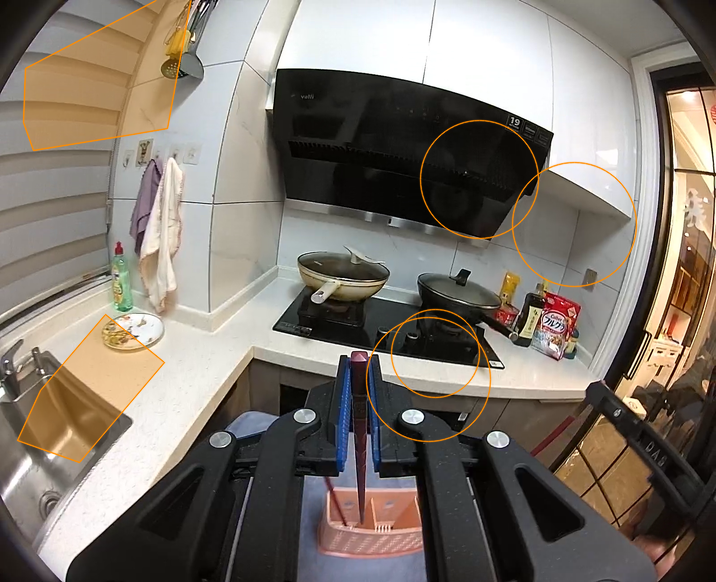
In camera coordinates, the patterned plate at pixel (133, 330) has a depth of 56.6 cm.
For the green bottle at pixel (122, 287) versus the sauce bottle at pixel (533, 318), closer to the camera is the green bottle.
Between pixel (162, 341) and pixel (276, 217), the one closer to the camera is pixel (162, 341).
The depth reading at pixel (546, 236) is 110.7 cm.
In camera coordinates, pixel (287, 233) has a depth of 118.5 cm.
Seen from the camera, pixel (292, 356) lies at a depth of 68.9 cm.
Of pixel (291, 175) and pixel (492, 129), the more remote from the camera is pixel (291, 175).
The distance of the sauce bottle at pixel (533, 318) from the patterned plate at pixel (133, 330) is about 136.7 cm.
